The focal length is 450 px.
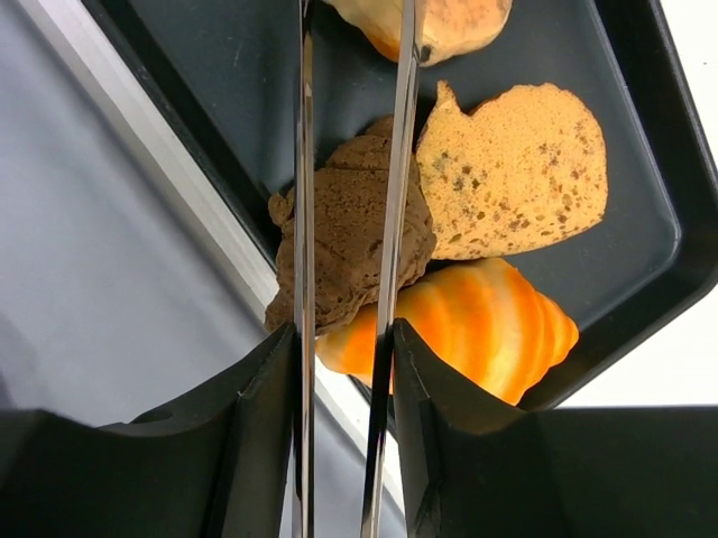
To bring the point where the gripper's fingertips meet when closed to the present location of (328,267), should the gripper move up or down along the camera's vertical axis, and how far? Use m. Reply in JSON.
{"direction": "up", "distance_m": 0.021}

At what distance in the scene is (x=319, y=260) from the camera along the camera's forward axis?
7.06 inches

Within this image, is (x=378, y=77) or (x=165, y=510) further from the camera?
(x=378, y=77)

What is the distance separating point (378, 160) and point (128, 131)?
11.7 centimetres

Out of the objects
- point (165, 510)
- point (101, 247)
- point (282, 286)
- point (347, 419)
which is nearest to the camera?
point (165, 510)

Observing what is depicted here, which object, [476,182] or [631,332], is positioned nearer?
[476,182]

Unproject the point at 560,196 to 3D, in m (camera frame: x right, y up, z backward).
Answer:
(0.105, 0.040, -0.233)

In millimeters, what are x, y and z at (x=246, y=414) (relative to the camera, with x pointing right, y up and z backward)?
(-21, -26, -82)

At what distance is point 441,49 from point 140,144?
0.145 meters

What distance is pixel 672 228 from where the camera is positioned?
0.921 ft

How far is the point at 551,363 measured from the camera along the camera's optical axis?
9.33 inches

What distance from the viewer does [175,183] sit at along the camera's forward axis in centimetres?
21.4

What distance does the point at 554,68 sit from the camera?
9.55 inches

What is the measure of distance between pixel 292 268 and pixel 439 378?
0.104 meters

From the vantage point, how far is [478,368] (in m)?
0.206

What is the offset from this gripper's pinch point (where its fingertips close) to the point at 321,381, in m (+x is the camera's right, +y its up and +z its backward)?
(-0.017, -0.042, -0.100)

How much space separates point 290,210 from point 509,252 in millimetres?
117

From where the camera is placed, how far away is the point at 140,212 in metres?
0.208

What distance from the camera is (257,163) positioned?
0.716ft

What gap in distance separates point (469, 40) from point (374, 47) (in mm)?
48

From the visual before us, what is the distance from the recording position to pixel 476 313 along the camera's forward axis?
209 mm

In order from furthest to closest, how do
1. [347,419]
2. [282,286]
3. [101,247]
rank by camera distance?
[347,419], [101,247], [282,286]

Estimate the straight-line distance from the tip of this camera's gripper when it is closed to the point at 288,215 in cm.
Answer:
6.9

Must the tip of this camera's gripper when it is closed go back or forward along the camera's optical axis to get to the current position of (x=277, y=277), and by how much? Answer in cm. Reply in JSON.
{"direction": "forward", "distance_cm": 4.3}

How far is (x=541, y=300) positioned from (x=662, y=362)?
0.467 ft

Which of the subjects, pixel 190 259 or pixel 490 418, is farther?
pixel 190 259

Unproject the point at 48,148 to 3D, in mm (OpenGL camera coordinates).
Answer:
(-139, 55, -195)
